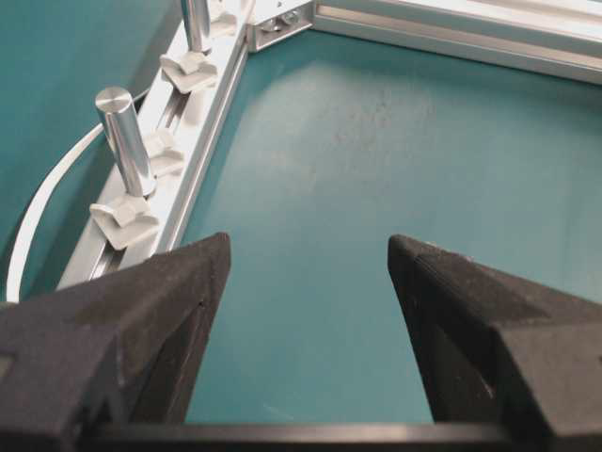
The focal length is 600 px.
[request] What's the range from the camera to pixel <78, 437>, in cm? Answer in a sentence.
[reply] The distance from the camera to pixel <78, 437> is 8.5 centimetres.
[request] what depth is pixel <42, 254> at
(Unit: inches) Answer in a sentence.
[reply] Relative to the camera, pixel <42, 254> sits at a depth of 9.3 inches.
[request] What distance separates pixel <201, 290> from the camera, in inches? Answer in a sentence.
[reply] Measured from the camera, pixel <201, 290> is 5.5 inches away.
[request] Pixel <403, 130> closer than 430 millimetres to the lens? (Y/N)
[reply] Y
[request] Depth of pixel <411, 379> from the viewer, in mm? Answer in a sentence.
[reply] Looking through the camera, pixel <411, 379> is about 219 millimetres away.
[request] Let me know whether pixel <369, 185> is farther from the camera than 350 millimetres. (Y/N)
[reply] N
